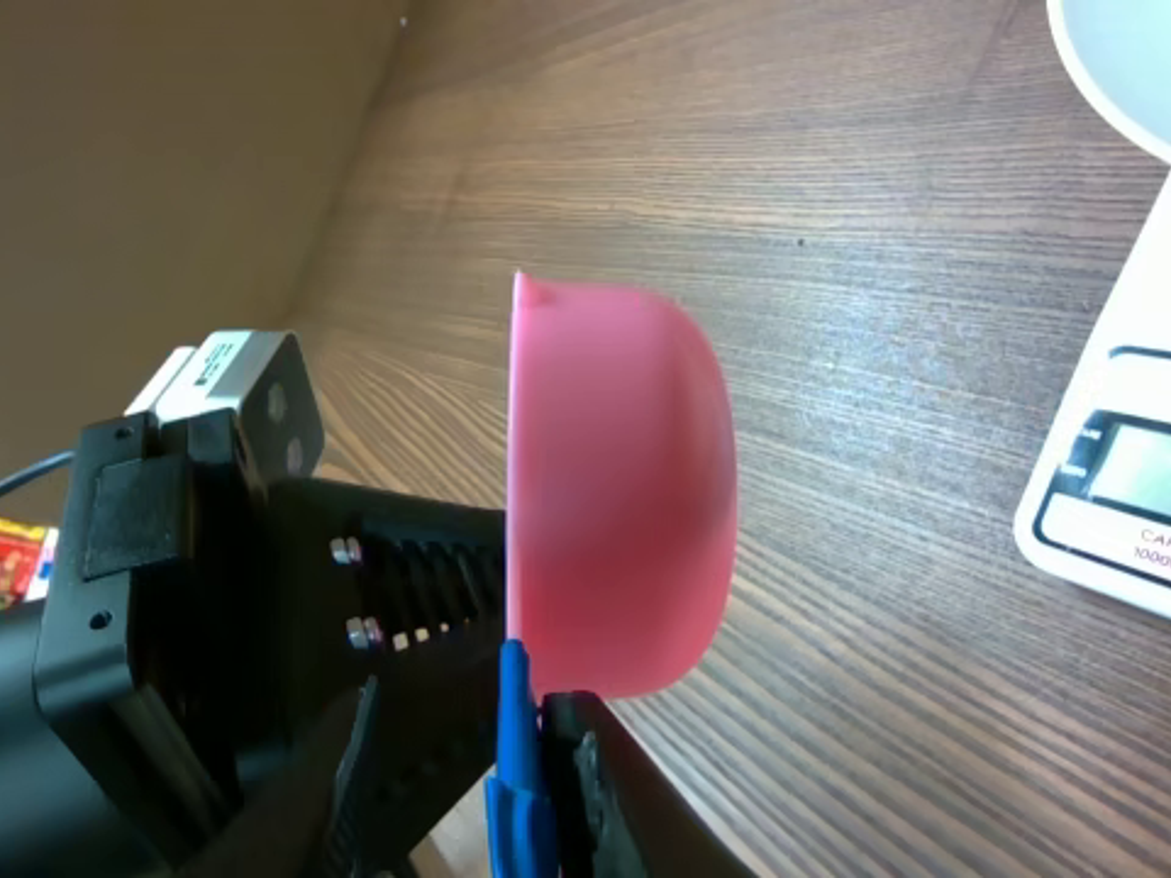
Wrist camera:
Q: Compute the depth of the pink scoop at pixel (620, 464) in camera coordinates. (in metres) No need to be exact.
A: 0.11 metres from the camera.
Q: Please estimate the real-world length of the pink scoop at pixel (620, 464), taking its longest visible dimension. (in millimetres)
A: close to 65 millimetres
